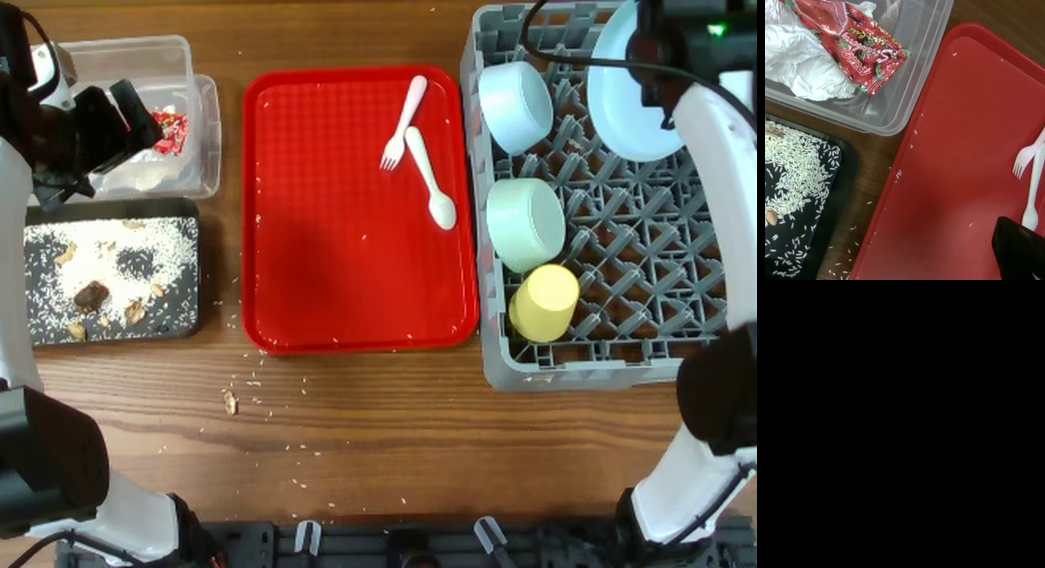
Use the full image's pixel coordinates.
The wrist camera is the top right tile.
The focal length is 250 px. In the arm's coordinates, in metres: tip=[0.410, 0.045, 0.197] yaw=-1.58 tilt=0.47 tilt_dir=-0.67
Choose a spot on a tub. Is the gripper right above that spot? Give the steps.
Tub: at (923, 71)
Spot straight below the gripper: (818, 154)
Error right in the image ≈ 0.126 m
Error up in the image ≈ 0.101 m
Image right, in the arm's axes = (cos(yaw), sin(yaw)) = (cos(-1.58), sin(-1.58)) = (-0.009, -1.000)
Image up, in the arm's axes = (-sin(yaw), cos(yaw)) = (1.000, -0.009)
Move = error right * image right + error up * image up = 0.126 * (-0.009, -1.000) + 0.101 * (1.000, -0.009) = (0.100, -0.127) m
Target = tip + move = (0.410, 0.045) + (0.100, -0.127) = (0.510, -0.082) m
Length of the move = sqrt(0.100^2 + (-0.127)^2) = 0.162 m
Lined up (within 0.02 m)? 0.162 >= 0.02, so no
